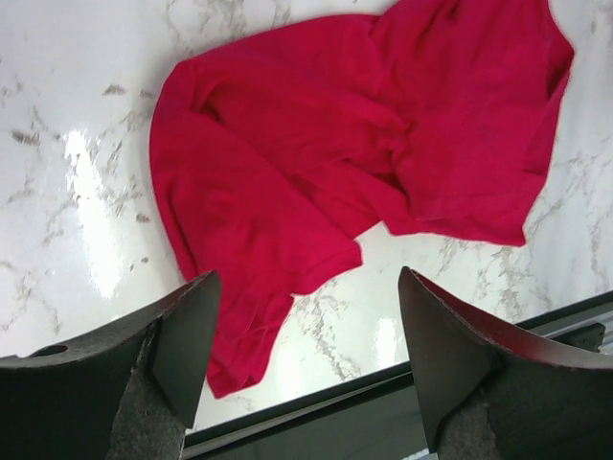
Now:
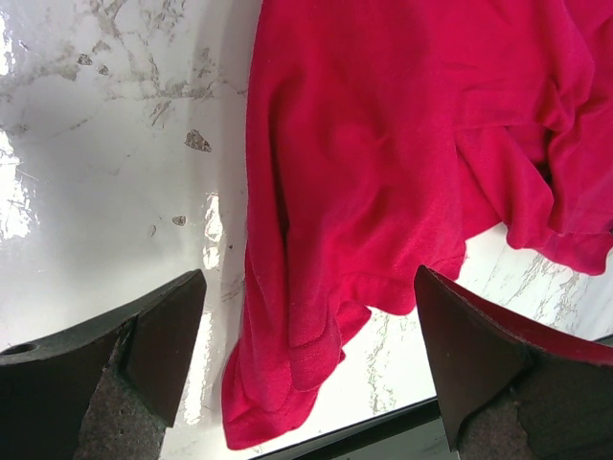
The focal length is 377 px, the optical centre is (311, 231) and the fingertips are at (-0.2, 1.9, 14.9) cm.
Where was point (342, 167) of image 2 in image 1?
[214, 214]
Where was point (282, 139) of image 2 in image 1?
[176, 209]
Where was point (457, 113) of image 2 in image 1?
[295, 163]
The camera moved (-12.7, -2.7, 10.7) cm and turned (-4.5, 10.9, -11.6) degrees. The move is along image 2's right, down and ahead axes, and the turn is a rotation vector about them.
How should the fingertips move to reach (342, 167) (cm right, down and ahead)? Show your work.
In image 1: (214, 214)
Lens distortion: small
With the camera's turn undone = (214, 214) rotated by (4.5, -10.9, 11.6) degrees = (141, 154)
Shift in x = 141 − 342 = -201 px
Pixels from centre = 141 − 311 = -170 px
Depth = (focal length × move right − pixels from centre × move ahead) / shift = (377 × (-12.7) − (-170) × 10.7) / (-201) = (-4787.9 − (-1819)) / (-201) = -2968.9 / (-201) = 14.8 cm
Right of the camera = (x − centre x) × depth / focal length = (342 − 311) × 14.8 / 377 = 1.2 cm
Down from the camera = (y − centre y) × depth / focal length = (167 − 231) × 14.8 / 377 = -2.5 cm
From the fingertips = (right, down, depth) − fingertips = (1.2, -2.5, 14.8) − (-0.2, 1.9, 14.9) = (1.4, -4.4, -0.1) cm
Is that point where the fingertips would close? no
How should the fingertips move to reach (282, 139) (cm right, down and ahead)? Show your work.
In image 1: (176, 209)
Lens distortion: small
With the camera's turn undone = (176, 209) rotated by (4.5, -10.9, 11.6) degrees = (98, 138)
Shift in x = 98 − 282 = -184 px
Pixels from centre = 98 − 311 = -213 px
Depth = (focal length × move right − pixels from centre × move ahead) / shift = (377 × (-12.7) − (-213) × 10.7) / (-184) = (-4787.9 − (-2279.1)) / (-184) = -2508.8 / (-184) = 13.6 cm
Right of the camera = (x − centre x) × depth / focal length = (282 − 311) × 13.6 / 377 = -1.0 cm
Down from the camera = (y − centre y) × depth / focal length = (139 − 231) × 13.6 / 377 = -3.3 cm
From the fingertips = (right, down, depth) − fingertips = (-1.0, -3.3, 13.6) − (-0.2, 1.9, 14.9) = (-0.8, -5.2, -1.3) cm
Is that point where the fingertips would close? no
